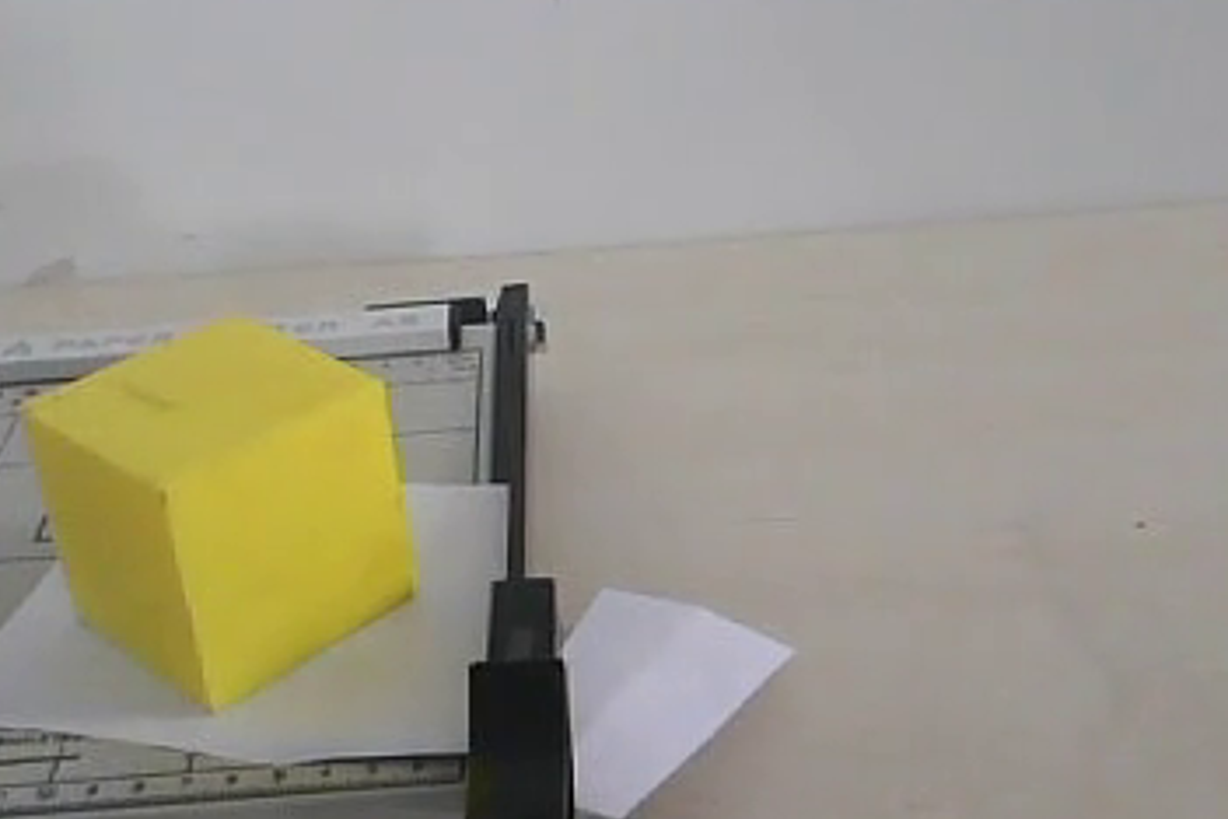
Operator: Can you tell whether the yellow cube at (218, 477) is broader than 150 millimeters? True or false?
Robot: False.
